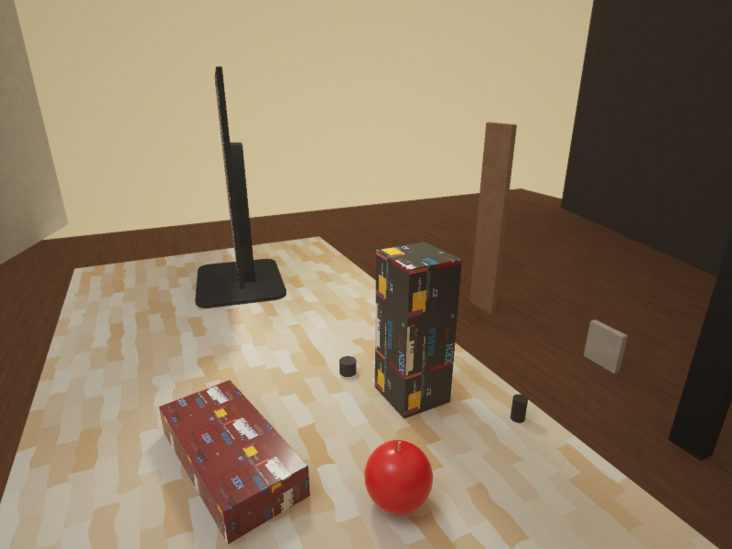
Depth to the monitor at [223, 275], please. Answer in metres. 0.977 m
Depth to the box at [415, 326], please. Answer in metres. 0.526 m
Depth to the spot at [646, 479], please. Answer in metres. 1.628 m
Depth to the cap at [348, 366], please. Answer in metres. 0.644 m
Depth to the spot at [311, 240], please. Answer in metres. 1.243 m
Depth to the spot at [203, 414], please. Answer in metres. 0.515 m
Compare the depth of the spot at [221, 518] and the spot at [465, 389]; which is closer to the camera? the spot at [221, 518]
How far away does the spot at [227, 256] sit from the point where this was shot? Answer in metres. 1.120 m
